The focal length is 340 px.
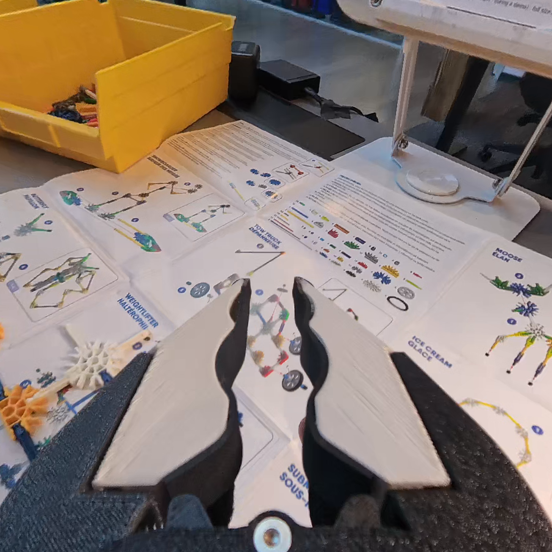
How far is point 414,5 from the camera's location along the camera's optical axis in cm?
31.1

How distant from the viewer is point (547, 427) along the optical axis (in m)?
0.212

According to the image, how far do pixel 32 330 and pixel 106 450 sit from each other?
0.234m

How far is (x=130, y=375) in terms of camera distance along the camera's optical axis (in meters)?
0.084

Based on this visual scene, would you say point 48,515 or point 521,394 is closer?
point 48,515

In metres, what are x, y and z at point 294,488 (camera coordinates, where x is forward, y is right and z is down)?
(0.182, 0.011, 0.123)

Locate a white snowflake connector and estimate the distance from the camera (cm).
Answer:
(92, 364), 22.9 cm

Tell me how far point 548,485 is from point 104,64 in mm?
732

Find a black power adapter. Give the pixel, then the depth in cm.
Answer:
(283, 78), 59.3 cm

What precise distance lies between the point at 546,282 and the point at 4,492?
418 mm

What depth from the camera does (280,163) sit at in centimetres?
44.3

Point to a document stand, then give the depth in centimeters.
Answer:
[454, 175], 44.9 centimeters

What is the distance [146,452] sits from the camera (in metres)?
0.064

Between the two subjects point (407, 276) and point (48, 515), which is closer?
point (48, 515)

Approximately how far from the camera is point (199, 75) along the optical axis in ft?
1.590

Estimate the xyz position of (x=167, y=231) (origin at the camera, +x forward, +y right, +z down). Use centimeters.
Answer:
(33.9, -10.5, -4.0)

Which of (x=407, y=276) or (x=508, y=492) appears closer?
(x=508, y=492)

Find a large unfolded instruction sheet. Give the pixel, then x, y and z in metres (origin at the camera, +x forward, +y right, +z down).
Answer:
(309,245), at (0.339, 0.033, -0.027)

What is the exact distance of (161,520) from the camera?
0.188ft

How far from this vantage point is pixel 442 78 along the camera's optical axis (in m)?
2.283

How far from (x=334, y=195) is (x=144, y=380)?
35.2cm
